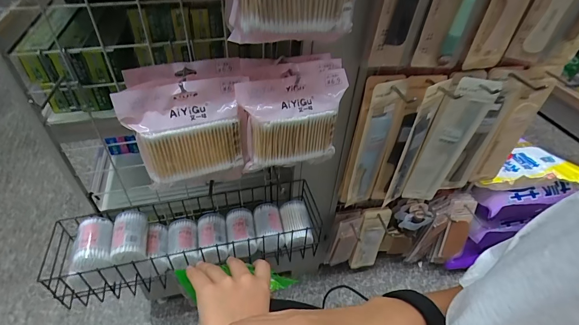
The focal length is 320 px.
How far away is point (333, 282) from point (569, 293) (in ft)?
2.416

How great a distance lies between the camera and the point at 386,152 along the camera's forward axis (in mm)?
613

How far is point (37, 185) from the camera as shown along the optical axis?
41.27 inches

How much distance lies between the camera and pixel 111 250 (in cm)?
52.6

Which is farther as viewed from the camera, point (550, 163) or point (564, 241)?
point (550, 163)

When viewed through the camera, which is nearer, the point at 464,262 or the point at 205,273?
the point at 205,273

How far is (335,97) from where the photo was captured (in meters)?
0.412

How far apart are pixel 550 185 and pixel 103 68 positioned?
1.065m

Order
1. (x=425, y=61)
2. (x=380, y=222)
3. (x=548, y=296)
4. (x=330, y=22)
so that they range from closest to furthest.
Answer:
(x=548, y=296)
(x=330, y=22)
(x=425, y=61)
(x=380, y=222)

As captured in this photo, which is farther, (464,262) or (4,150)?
(4,150)

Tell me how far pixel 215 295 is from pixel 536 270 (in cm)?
25.9

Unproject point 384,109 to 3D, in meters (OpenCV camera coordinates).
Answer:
(0.155, -0.087, 0.528)

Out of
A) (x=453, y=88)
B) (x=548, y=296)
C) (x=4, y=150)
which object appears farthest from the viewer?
(x=4, y=150)

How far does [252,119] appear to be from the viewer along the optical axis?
0.394 m

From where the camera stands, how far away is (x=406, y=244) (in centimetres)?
85.4

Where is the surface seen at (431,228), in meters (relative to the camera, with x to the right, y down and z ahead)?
(0.343, 0.159, 0.779)

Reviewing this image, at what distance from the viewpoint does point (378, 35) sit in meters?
0.437

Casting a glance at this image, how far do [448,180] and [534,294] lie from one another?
525 millimetres

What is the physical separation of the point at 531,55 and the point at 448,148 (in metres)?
0.190

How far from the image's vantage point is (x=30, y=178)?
1058 millimetres

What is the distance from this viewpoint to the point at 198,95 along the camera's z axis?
0.371m

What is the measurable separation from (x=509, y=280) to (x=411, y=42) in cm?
34.8

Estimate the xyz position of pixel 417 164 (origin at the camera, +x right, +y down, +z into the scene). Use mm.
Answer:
(253, 3, 640)
